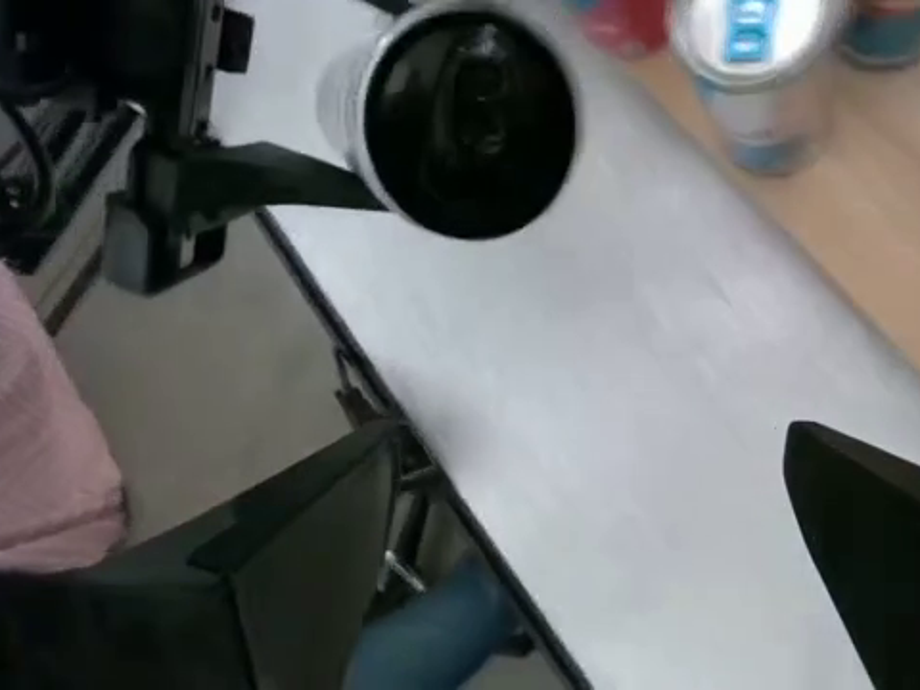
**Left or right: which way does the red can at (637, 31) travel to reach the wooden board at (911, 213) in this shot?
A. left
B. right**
B

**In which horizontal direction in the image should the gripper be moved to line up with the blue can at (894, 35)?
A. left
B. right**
B

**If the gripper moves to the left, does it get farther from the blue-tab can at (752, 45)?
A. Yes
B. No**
A

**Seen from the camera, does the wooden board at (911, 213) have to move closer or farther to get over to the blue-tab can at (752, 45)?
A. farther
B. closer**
B

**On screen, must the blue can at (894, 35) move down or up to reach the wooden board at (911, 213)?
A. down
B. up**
A

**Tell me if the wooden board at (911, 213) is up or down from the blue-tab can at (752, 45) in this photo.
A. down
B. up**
A

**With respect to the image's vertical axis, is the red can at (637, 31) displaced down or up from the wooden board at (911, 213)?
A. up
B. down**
A

